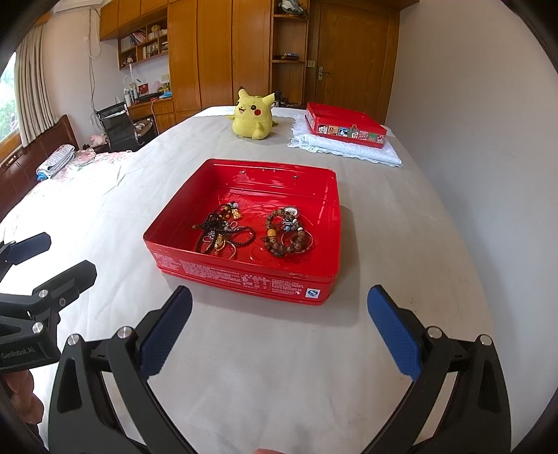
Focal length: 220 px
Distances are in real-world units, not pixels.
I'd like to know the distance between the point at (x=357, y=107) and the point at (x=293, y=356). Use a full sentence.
The actual distance between the point at (x=357, y=107) and the point at (x=293, y=356) is close to 105.9 inches.

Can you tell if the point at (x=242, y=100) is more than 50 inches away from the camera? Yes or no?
No

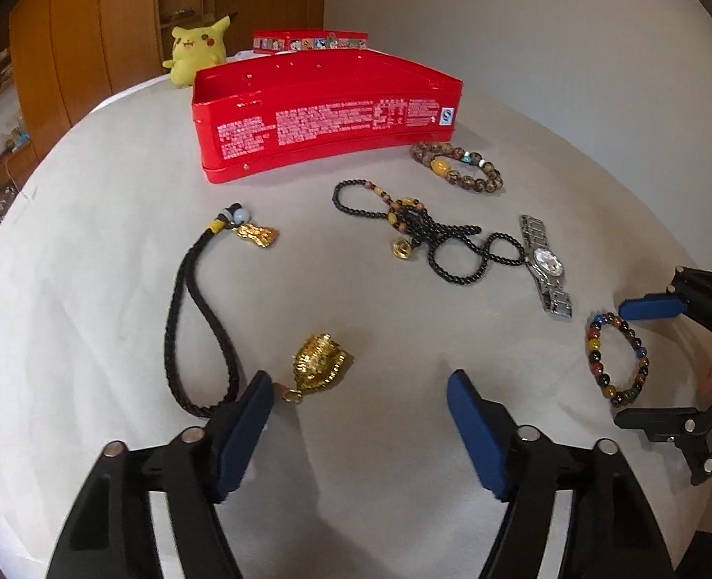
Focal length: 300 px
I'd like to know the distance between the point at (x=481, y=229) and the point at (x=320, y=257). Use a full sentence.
The actual distance between the point at (x=481, y=229) and the point at (x=320, y=257) is close to 3.9 inches.

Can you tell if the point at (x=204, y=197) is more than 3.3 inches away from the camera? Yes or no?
Yes

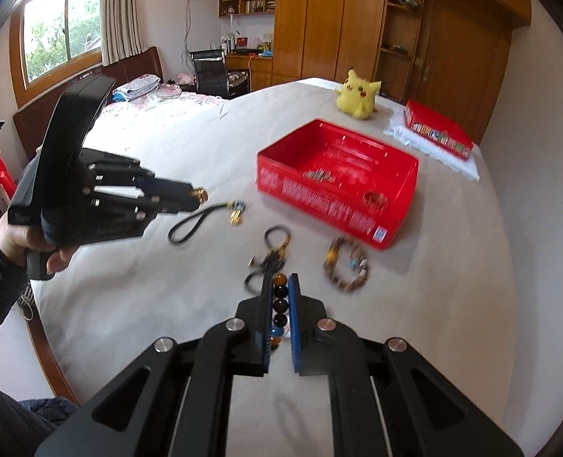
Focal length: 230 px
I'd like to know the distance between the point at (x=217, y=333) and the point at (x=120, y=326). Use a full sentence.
The actual distance between the point at (x=217, y=333) and the point at (x=120, y=326) is close to 9.8 inches.

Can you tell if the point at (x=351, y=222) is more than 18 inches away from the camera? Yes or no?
No

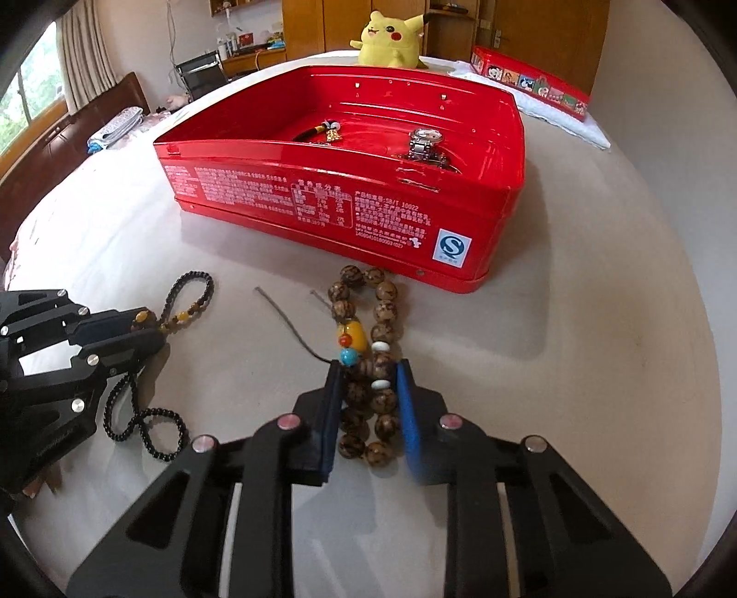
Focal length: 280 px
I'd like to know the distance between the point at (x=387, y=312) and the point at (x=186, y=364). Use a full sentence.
The actual distance between the point at (x=387, y=312) and the point at (x=186, y=364) is close to 4.2 inches.

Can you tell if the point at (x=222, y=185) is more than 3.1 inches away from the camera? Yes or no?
Yes

